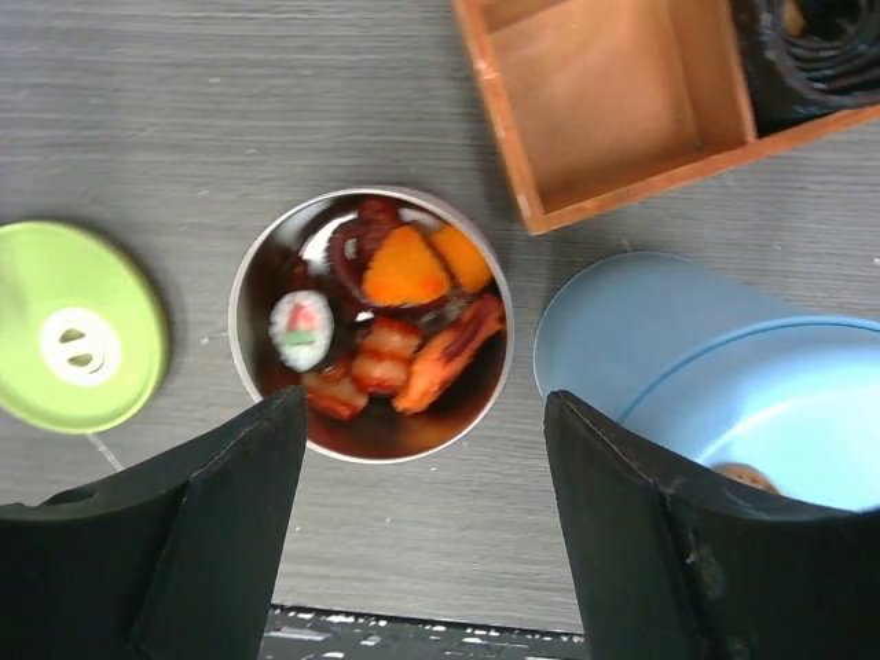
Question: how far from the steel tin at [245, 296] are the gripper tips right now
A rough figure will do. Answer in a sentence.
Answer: That's about 11cm.

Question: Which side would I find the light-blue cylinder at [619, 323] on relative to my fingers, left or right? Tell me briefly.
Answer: Right, no doubt.

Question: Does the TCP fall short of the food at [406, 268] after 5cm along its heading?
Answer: yes

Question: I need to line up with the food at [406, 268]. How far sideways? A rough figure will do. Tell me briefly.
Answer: 1cm to the left, approximately.

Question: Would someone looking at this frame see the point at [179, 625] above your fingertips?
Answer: No.

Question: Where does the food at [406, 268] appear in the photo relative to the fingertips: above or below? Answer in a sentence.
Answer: The food at [406, 268] appears above the fingertips in the photo.

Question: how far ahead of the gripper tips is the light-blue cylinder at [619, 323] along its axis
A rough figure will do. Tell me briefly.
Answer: Estimated 5cm.

